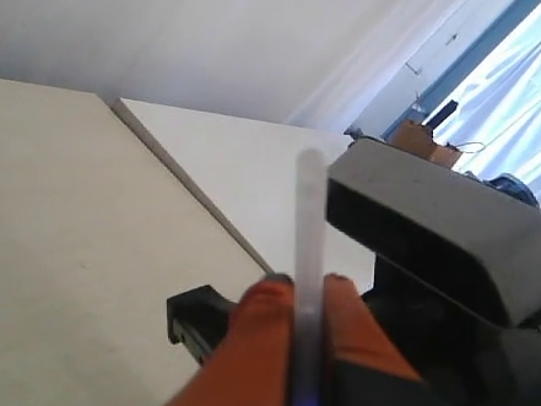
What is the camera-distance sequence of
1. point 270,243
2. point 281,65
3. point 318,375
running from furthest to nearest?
point 281,65 > point 270,243 > point 318,375

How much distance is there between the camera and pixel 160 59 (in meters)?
1.223

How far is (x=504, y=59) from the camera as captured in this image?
3.383 meters

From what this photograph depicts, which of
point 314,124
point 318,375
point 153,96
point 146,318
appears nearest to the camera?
point 318,375

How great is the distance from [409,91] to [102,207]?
280.4 centimetres

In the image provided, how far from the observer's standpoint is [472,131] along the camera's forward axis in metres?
3.415

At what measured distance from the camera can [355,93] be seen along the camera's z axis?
2.175 m

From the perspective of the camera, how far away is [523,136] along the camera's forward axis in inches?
129.81

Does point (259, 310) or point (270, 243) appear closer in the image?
point (259, 310)

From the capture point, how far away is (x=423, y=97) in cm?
366.2

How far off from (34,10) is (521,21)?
323.6 centimetres

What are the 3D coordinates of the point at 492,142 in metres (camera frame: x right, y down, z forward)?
(1.260, -0.340, 3.359)

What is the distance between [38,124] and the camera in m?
0.813

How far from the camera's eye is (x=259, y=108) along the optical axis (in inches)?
66.98

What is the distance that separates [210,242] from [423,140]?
82.7 centimetres

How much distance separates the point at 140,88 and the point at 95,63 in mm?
159

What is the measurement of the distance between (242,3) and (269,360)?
1280 mm

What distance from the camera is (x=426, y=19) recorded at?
2.161 m

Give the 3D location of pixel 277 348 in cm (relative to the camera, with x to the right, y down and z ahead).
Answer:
(0.1, 2.1, 8.8)

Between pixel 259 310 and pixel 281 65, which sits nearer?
pixel 259 310

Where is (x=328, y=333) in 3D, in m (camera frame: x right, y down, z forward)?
(0.009, 0.020, 0.094)

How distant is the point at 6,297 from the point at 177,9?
75.8 centimetres

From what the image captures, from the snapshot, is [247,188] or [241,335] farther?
[247,188]
